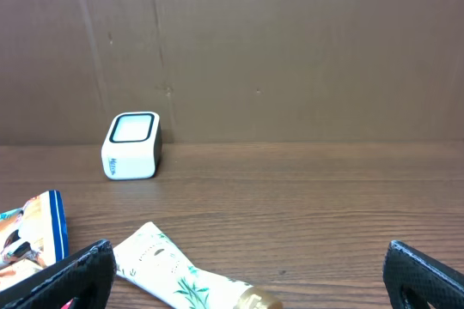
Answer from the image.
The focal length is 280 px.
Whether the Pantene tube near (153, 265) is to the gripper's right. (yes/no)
No.
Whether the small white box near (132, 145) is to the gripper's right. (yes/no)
No.
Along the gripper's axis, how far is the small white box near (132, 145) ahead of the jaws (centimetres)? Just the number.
37.3
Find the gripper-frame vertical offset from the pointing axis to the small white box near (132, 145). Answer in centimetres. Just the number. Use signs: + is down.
11.7
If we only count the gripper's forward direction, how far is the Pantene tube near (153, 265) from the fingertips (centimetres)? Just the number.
14.0
